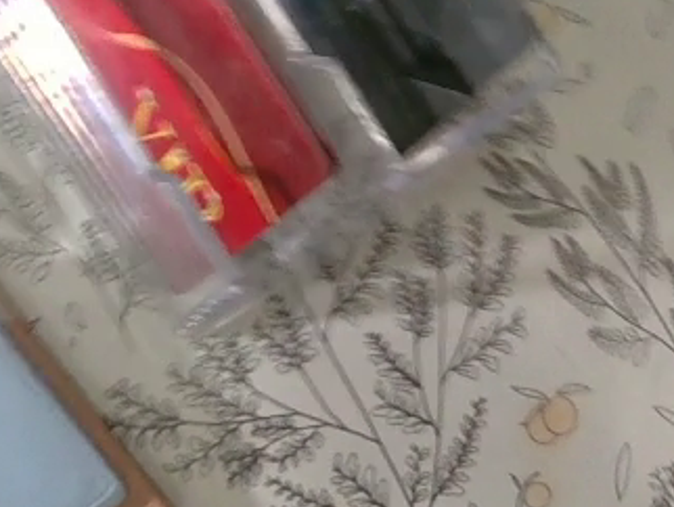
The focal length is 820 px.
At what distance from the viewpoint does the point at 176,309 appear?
19.2cm

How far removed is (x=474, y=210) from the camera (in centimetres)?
19.9

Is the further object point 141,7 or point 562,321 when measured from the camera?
point 562,321

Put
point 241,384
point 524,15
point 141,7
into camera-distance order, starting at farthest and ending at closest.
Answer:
1. point 241,384
2. point 141,7
3. point 524,15

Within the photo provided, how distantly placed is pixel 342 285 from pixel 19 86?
0.281ft

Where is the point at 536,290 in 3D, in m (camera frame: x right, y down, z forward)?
(0.049, 0.009, 0.199)

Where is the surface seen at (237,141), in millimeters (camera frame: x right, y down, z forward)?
(-18, -21, 159)

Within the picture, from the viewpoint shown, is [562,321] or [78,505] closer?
[78,505]

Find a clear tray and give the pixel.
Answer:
[212,273]

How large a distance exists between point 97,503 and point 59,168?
7.5 cm

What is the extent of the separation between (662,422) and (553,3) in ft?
0.36

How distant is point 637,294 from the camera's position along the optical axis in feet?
0.66

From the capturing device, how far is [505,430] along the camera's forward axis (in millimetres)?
195

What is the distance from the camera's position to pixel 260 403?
0.628 ft

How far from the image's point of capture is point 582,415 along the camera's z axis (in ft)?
0.65

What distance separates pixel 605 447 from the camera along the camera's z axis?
19.6cm

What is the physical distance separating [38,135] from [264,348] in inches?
2.77

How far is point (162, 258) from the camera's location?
0.19 metres
